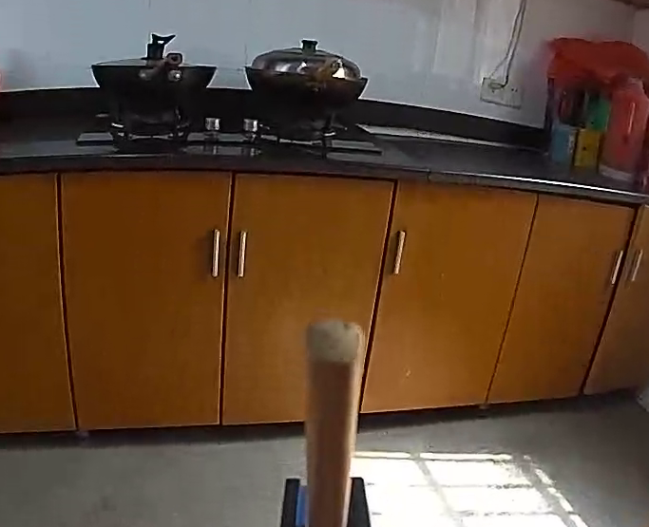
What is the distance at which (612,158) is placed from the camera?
5.799ft

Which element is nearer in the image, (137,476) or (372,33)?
(137,476)

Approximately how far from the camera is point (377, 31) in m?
1.768

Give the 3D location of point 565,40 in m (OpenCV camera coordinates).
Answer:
(0.862, -0.839, 1.895)

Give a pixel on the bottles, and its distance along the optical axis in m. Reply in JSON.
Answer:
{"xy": [631, 130], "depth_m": 1.687}

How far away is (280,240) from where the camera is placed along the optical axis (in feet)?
4.364

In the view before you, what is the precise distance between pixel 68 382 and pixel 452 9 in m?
1.622

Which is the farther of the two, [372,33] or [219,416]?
[372,33]

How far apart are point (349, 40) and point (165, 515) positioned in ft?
4.773

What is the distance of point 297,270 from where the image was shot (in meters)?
1.368

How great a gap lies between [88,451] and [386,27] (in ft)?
5.024

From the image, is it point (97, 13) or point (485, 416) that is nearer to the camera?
point (97, 13)

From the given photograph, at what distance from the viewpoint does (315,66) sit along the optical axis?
1.389m

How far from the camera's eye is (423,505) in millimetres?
1340

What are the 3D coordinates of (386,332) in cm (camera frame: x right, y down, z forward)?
(16.0, 17.8, 150.1)

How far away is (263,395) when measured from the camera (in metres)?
1.474

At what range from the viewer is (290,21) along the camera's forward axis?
1.687 metres

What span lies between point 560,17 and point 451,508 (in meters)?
1.723
